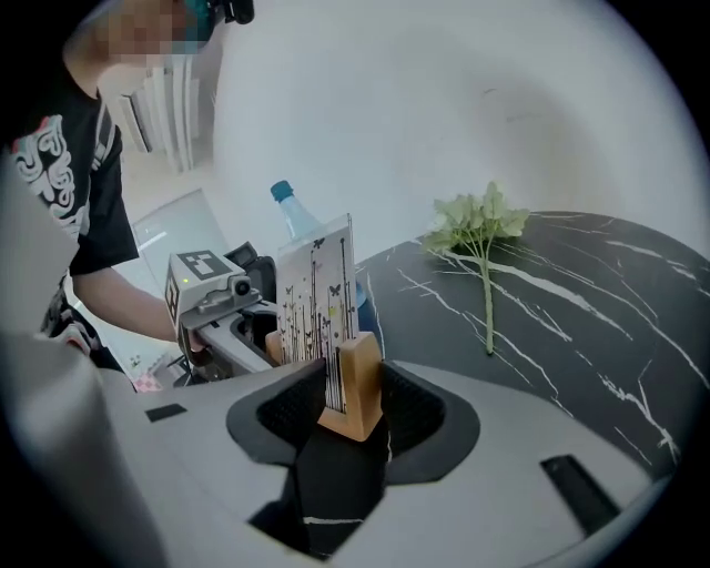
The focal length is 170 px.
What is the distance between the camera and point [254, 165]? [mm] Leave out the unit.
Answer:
834
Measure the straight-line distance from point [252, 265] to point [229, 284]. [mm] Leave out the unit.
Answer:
869
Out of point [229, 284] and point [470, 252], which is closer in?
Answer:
point [229, 284]
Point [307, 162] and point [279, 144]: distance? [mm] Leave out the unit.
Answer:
253
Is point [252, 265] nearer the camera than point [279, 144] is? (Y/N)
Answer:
N
